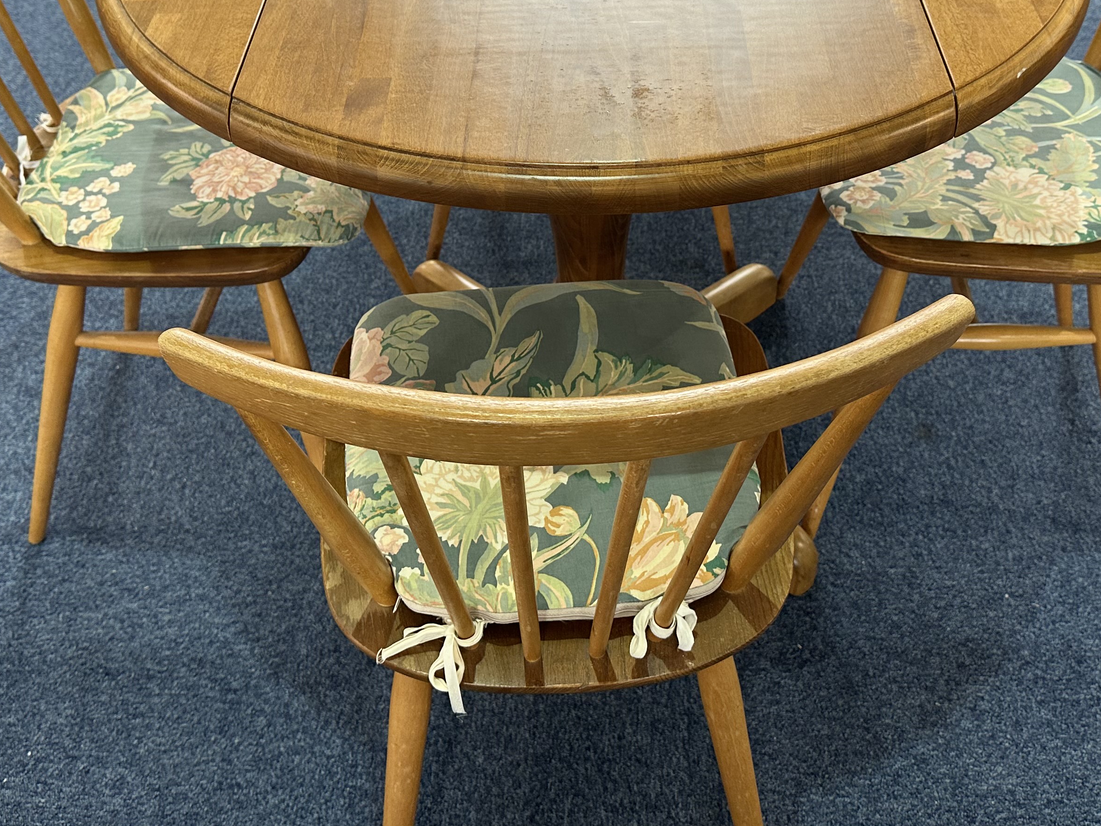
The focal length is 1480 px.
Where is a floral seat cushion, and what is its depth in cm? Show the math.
Position in the image: (568, 495)
Opposite edges: (351, 446), (756, 472)
Span in pixels = √((756 − 351)² + (472 − 446)²) = 406 px
Actual span ≈ 37.5 cm
Depth = focal length × actual span / span in pixels = 1480 × 37.5 / 406 = 136.7 cm
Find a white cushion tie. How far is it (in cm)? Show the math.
Position in the image: (446, 657)
Opposite edges: (401, 634), (463, 670)
Span in pixels = √((463 − 401)² + (670 − 634)²) = 72 px
Actual span ≈ 5.8 cm
Depth = focal length × actual span / span in pixels = 1480 × 5.8 / 72 = 119.2 cm
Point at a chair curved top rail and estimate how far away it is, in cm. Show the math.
Position in the image: (564, 414)
Opposite edges: (193, 386), (959, 335)
Span in pixels = √((959 − 193)² + (386 − 335)²) = 768 px
Actual span ≈ 49.2 cm
Depth = focal length × actual span / span in pixels = 1480 × 49.2 / 768 = 94.8 cm
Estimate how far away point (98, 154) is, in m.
1.625
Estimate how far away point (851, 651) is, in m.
1.623
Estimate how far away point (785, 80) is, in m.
1.262
